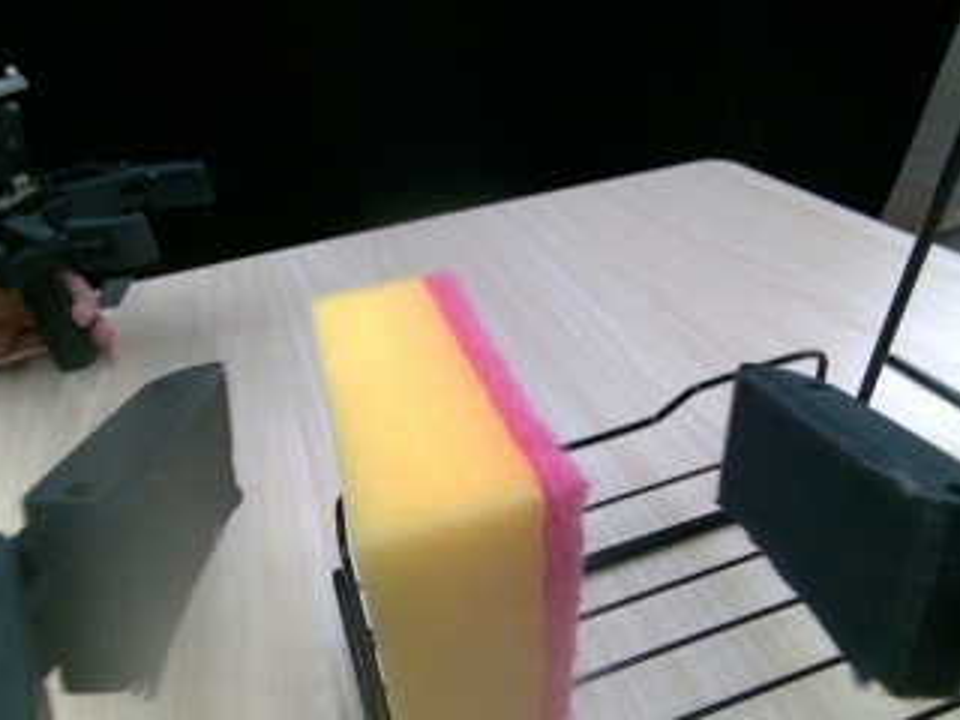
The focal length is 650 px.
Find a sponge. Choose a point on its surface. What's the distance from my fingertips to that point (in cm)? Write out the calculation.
Where the fingertips would meet: pixel (470, 397), depth: about 11.2 cm
Sponge: pixel (460, 481), depth: about 8.4 cm
Ahead = object depth - fingertip depth = 8.4 - 11.2 = -2.8 cm
Right of the fingertips: about -0.3 cm
Down from the fingertips: about 0.9 cm
Straight-line distance = sqrt(ahead^2 + right^2 + down^2) = sqrt((-2.8)^2 + (-0.3)^2 + 0.9^2) = 3.0 cm
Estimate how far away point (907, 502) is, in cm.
6.5
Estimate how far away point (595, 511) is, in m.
0.260
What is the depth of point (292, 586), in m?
0.248
